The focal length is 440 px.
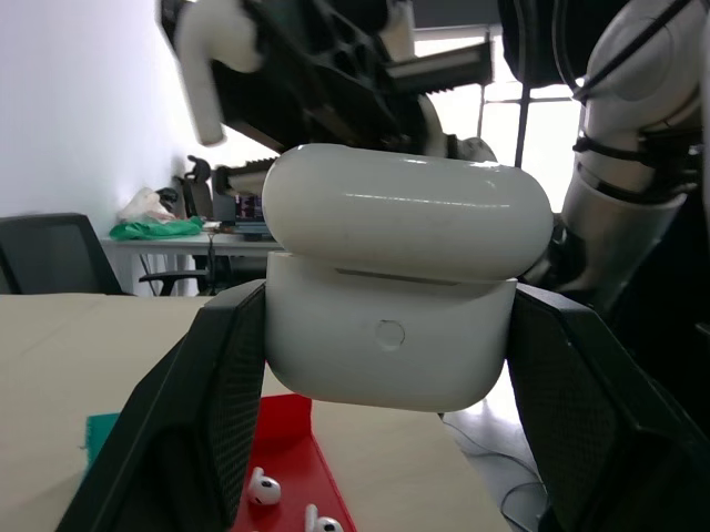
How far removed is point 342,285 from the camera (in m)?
0.085

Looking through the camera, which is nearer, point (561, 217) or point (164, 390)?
point (164, 390)

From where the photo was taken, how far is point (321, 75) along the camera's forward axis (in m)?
0.097

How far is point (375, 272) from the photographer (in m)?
0.082

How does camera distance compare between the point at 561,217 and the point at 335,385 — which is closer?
the point at 335,385

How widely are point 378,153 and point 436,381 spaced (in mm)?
44

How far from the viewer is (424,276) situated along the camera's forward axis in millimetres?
81

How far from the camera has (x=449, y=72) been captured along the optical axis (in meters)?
0.122

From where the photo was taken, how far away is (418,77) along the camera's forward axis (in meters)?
0.120

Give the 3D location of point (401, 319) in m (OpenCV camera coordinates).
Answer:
(0.009, 0.010, 0.084)

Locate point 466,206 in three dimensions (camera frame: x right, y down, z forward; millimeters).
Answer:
(19, -10, 74)

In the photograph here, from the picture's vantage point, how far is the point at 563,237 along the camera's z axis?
0.316 meters

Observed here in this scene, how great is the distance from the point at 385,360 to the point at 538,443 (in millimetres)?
31

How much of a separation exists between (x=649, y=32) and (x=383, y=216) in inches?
9.40

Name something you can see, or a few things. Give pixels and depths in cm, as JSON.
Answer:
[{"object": "case", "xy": [394, 298], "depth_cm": 8.4}]

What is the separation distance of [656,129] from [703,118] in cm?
2.2

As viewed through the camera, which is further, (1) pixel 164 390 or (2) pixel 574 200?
(2) pixel 574 200

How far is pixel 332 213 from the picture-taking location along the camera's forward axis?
76mm
